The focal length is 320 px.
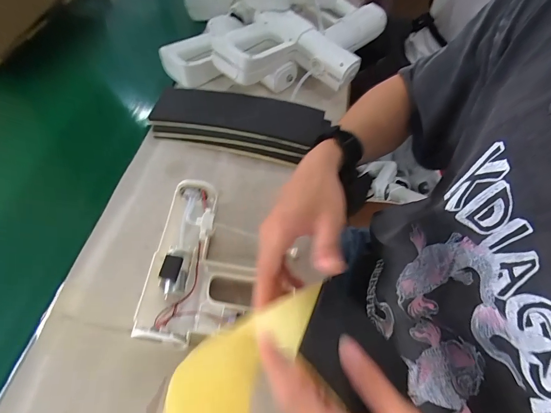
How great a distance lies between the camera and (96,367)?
35.9cm

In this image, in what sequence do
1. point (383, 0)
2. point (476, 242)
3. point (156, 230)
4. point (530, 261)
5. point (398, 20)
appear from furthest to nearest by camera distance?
1. point (398, 20)
2. point (383, 0)
3. point (156, 230)
4. point (476, 242)
5. point (530, 261)

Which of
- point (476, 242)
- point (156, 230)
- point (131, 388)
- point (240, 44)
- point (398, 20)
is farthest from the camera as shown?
point (398, 20)

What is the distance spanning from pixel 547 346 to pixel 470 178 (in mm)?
131

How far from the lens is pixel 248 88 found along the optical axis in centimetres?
57.4

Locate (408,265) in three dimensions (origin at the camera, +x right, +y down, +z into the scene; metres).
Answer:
(0.165, 0.073, 0.398)

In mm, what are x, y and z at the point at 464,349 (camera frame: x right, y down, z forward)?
(169, 128, 286)

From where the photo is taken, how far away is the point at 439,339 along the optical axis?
31.7 centimetres

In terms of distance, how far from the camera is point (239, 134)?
0.53 meters

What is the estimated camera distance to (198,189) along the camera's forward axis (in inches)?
17.86

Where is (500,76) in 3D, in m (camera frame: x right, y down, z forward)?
(0.188, -0.108, 0.266)

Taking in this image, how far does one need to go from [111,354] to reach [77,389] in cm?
4.4

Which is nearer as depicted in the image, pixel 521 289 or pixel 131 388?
pixel 521 289

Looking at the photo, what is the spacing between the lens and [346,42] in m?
0.64

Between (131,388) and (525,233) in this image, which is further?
(131,388)

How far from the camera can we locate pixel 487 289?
0.26 metres

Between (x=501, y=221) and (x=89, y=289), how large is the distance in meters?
0.45

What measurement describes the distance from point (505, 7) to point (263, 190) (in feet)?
1.13

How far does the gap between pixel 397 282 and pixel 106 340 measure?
36.0 centimetres

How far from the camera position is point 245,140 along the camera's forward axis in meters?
0.53

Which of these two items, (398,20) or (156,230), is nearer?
(156,230)

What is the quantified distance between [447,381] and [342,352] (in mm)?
138

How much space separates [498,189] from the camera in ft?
0.79
